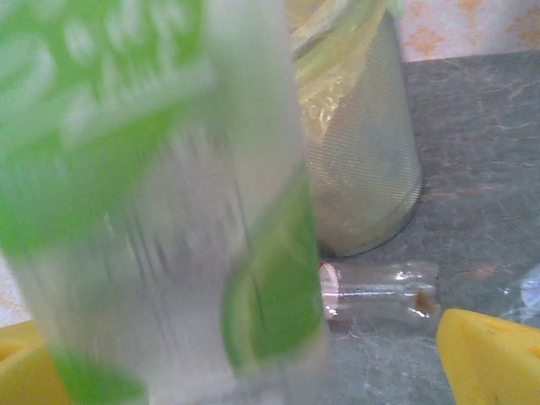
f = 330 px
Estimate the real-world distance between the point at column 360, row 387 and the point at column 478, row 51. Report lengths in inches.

~19.8 inches.

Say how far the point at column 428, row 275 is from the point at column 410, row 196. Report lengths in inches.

~3.6 inches.

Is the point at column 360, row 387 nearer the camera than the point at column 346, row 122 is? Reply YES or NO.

NO.

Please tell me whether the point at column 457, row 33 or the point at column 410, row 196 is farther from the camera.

The point at column 457, row 33.

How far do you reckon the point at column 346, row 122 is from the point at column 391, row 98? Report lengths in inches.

~2.5 inches.

